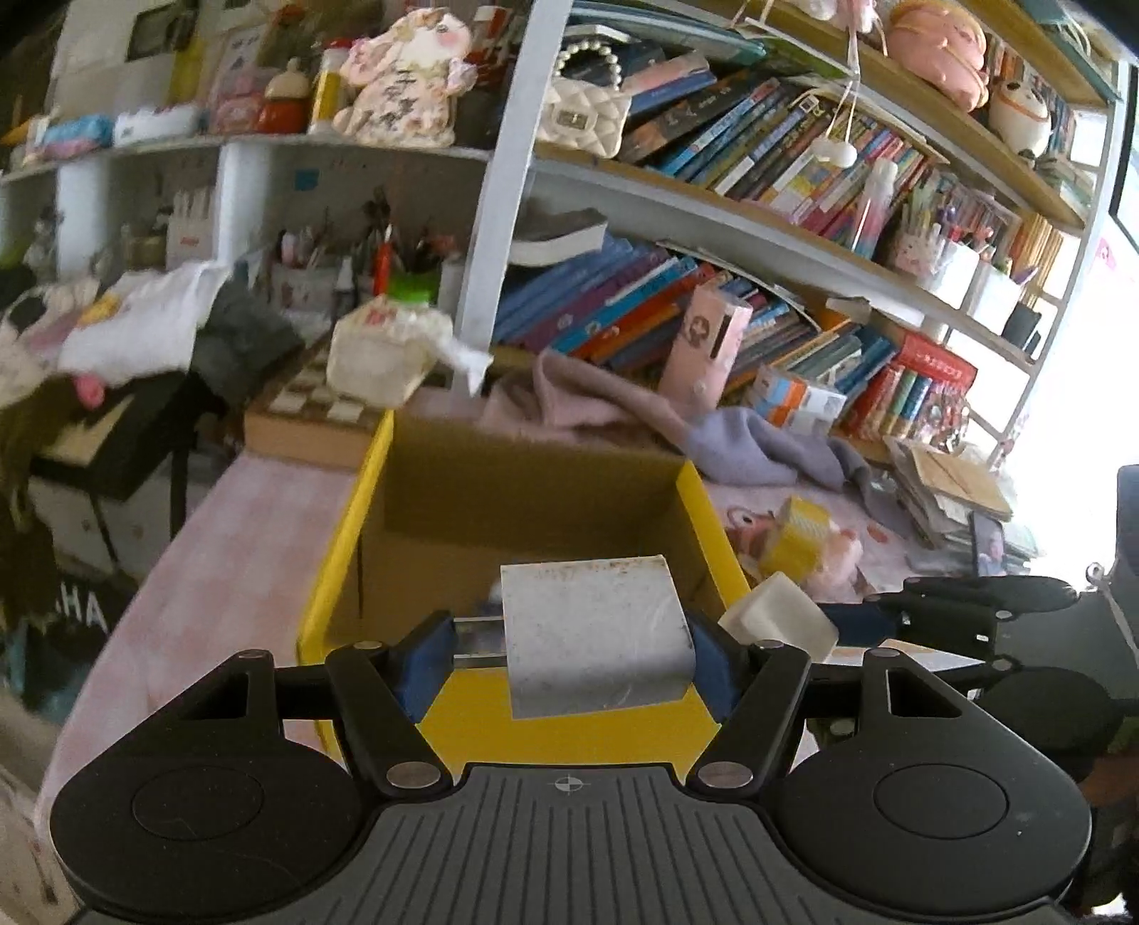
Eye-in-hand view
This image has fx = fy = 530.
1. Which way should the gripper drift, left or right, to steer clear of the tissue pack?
right
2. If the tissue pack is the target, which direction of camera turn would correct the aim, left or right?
left
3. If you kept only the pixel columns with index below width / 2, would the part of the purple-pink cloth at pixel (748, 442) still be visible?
no
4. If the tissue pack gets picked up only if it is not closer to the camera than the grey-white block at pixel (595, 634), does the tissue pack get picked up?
yes
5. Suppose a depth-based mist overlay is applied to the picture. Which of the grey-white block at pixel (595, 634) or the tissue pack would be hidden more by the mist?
the tissue pack
